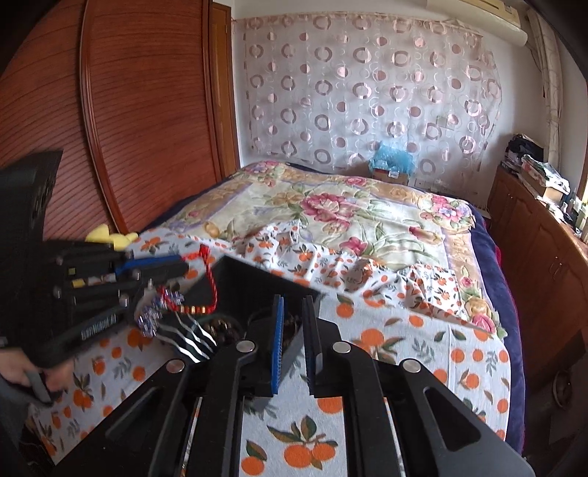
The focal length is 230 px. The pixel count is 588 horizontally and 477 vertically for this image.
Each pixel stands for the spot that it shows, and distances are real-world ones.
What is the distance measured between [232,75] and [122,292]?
2341mm

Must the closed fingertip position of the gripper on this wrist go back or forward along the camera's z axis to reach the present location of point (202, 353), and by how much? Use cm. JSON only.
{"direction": "forward", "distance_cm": 6.9}

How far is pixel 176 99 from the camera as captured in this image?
2.646 ft

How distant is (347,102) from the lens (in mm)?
1542

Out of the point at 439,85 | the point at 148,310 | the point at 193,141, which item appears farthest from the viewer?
the point at 439,85

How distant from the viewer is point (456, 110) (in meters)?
1.170

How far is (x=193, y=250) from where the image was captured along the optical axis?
36.2 cm

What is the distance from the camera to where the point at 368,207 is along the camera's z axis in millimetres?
1026

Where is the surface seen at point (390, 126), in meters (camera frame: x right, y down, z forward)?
(0.801, -0.993, 1.544)

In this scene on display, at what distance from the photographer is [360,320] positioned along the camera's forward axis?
25.1cm

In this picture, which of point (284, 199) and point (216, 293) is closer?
point (216, 293)

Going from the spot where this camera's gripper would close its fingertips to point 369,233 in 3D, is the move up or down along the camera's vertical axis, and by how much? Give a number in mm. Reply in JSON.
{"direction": "up", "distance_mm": 93}

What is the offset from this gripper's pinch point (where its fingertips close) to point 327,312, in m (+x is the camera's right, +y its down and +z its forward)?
(0.041, 0.042, 0.134)

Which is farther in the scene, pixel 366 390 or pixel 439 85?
pixel 439 85

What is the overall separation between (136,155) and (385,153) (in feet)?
5.770

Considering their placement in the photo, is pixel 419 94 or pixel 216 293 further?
pixel 419 94

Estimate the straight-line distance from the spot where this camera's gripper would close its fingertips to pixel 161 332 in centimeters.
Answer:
14.6

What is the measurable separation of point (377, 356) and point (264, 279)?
153 millimetres

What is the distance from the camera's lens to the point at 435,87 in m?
1.149

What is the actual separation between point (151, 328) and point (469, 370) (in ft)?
1.138

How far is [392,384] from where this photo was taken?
0.063 m

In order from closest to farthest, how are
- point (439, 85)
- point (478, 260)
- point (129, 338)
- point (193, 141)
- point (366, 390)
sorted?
point (366, 390)
point (129, 338)
point (478, 260)
point (193, 141)
point (439, 85)

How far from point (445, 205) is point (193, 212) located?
1273 mm

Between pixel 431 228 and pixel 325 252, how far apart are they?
1.803 feet

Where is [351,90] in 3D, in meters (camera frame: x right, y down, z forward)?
(0.471, -1.273, 1.462)

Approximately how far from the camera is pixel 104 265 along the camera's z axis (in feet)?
0.426

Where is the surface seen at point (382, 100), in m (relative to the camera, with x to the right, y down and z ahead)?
(0.712, -1.173, 1.427)
